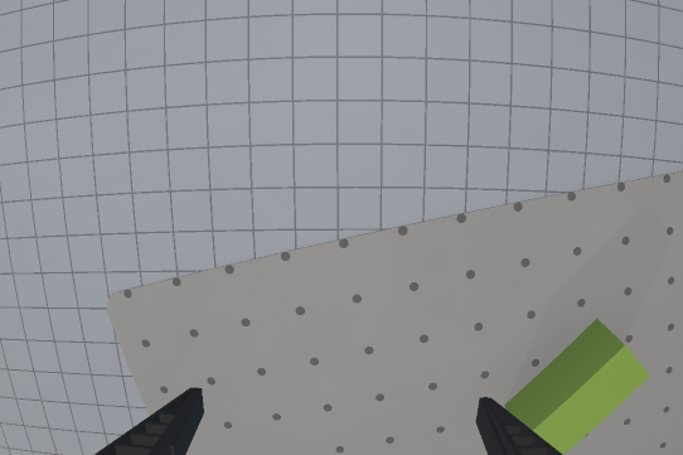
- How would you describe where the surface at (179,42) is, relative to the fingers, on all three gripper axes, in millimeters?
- 87 millimeters to the left, then 143 millimeters up, then 118 millimeters forward.
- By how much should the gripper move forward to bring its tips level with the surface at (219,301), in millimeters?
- 118 millimeters.
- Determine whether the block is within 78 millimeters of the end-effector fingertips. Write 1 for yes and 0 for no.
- 0
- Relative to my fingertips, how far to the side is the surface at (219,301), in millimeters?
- 71 millimeters to the left.
